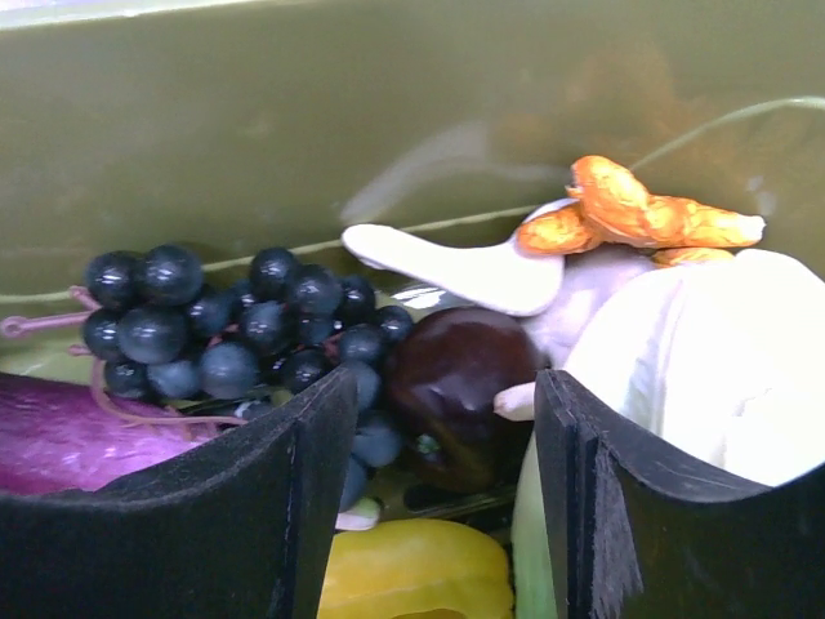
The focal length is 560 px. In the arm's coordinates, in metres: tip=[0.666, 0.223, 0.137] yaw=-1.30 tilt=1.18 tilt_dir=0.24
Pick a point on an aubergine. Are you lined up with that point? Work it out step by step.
Aubergine: at (468, 355)
Spot straight below the gripper: (439, 397)
Offset right in the image ≈ 0.009 m
Offset up in the image ≈ 0.014 m
Image right, in the arm's axes = (cos(yaw), sin(yaw)) = (cos(-1.30), sin(-1.30)) = (0.267, -0.964)
Image up, in the arm's axes = (-sin(yaw), cos(yaw)) = (0.964, 0.267)
Move = offset right × image right + offset up × image up = 0.009 × (0.267, -0.964) + 0.014 × (0.964, 0.267) = (0.016, -0.005) m
Target = tip + move = (0.666, 0.223) + (0.016, -0.005) = (0.682, 0.218) m
Length of the move = √(0.016² + (-0.005)²) = 0.017 m
Lined up (within 0.02 m)? 0.017 < 0.02, so yes
